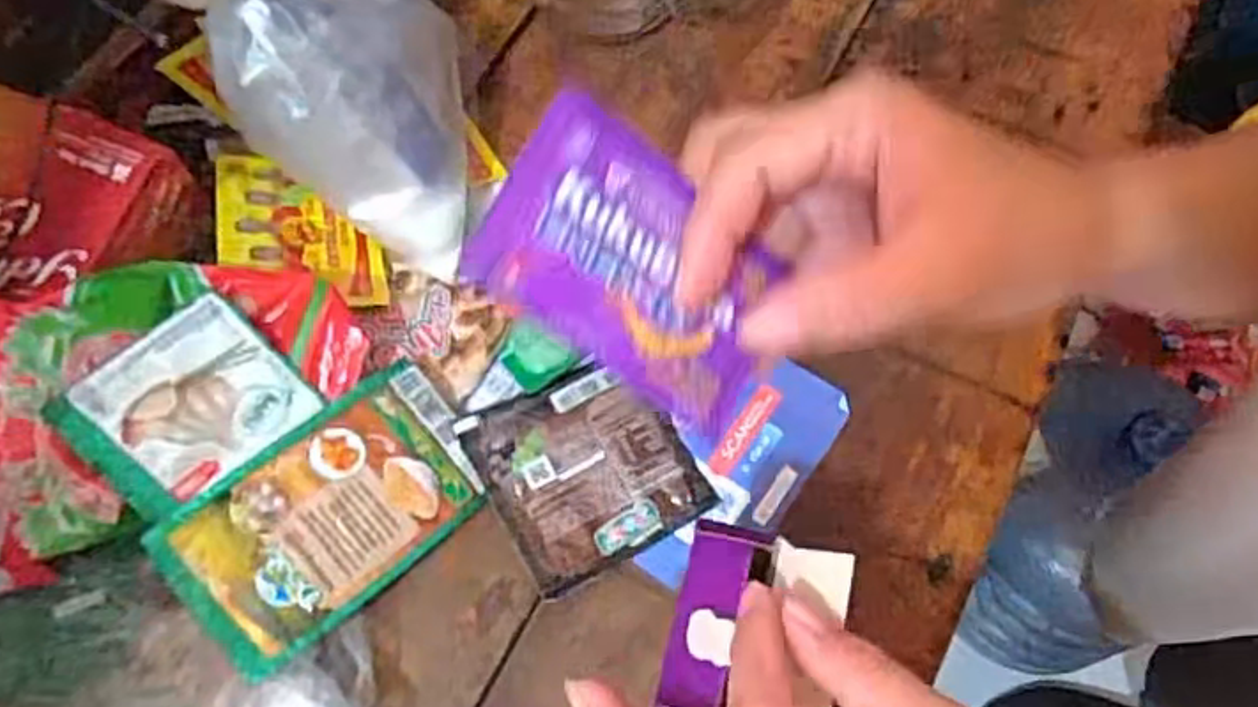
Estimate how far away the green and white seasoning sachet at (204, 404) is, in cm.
33.9
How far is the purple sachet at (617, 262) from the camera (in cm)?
23.9
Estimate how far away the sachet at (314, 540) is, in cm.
34.9
